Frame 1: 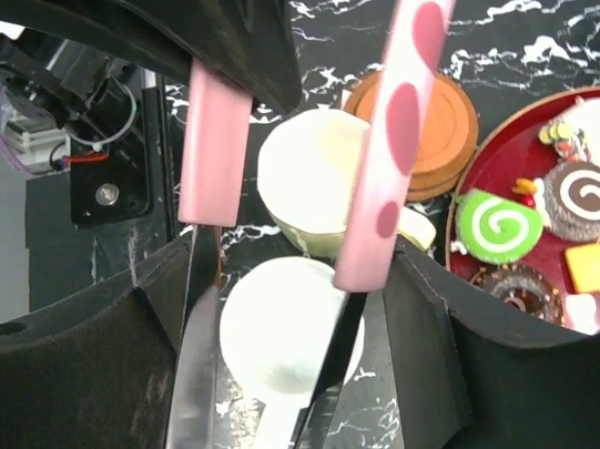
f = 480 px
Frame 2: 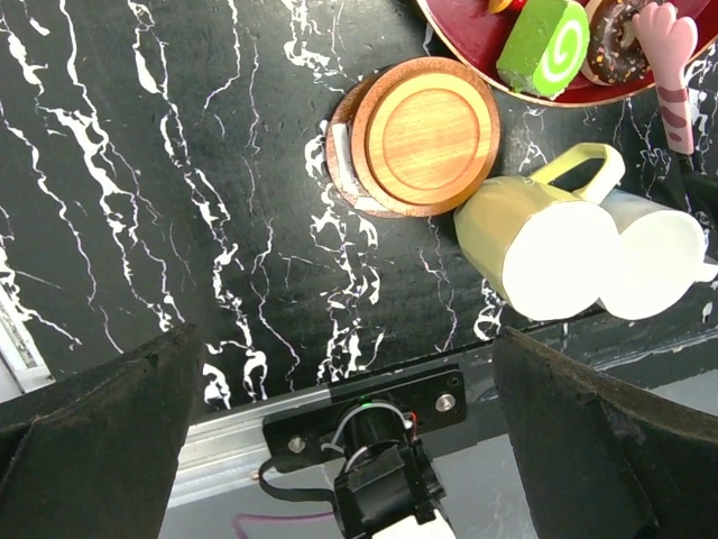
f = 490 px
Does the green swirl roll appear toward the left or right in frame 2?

right

